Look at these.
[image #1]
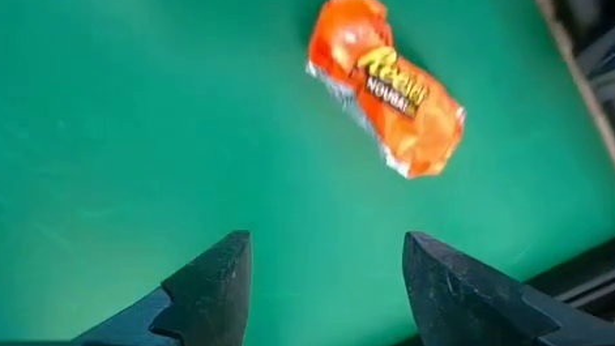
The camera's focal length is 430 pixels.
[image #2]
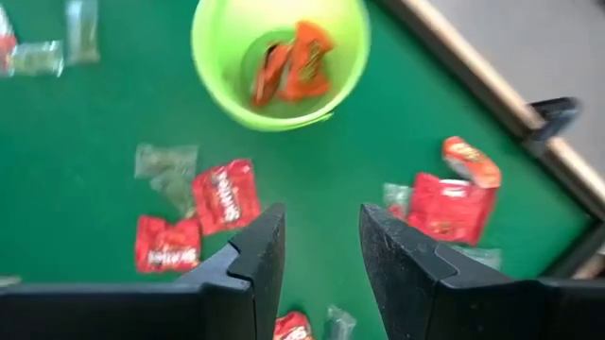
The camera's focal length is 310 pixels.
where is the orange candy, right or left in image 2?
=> right
